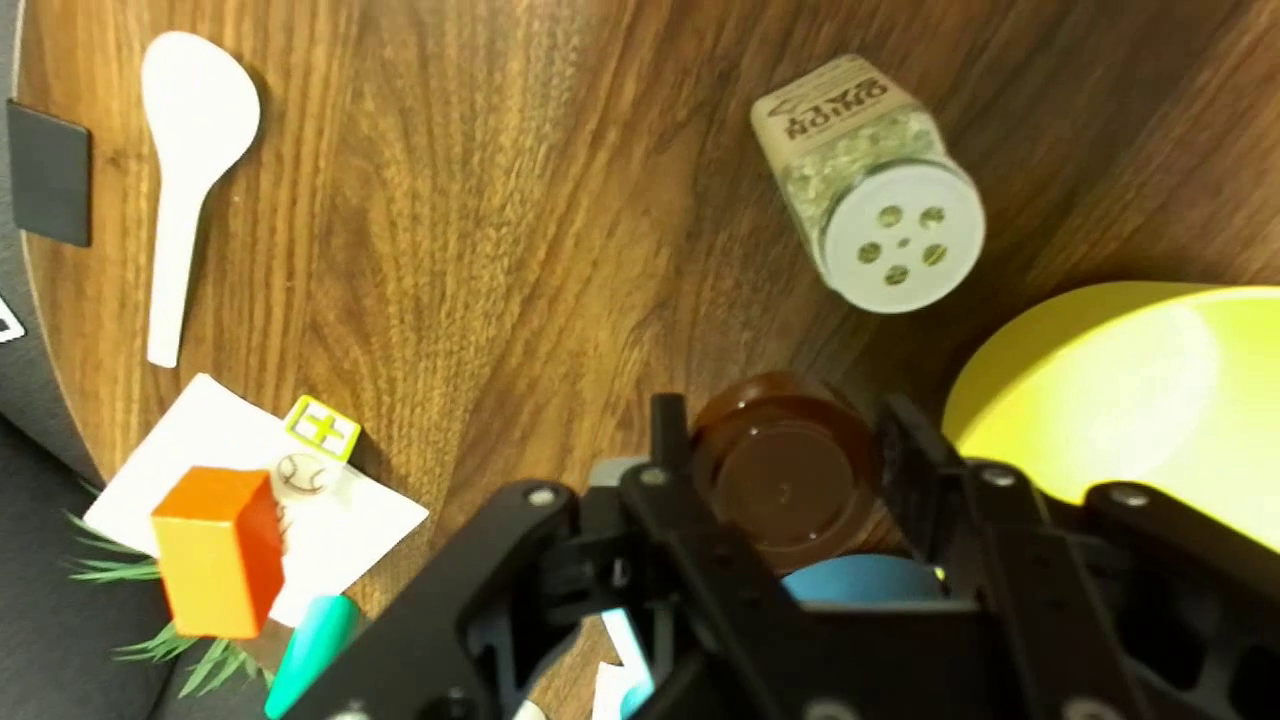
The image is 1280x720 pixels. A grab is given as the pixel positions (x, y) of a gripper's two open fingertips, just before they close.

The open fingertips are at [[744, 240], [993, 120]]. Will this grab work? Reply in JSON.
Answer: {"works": true}

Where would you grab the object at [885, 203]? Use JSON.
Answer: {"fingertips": [[764, 243], [979, 147]]}

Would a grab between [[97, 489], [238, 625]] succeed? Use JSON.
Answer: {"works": false, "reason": "slips"}

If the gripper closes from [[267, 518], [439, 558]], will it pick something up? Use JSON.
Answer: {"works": false, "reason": "finger_hits_object"}

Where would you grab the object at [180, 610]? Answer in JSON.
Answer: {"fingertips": [[144, 523], [338, 532]]}

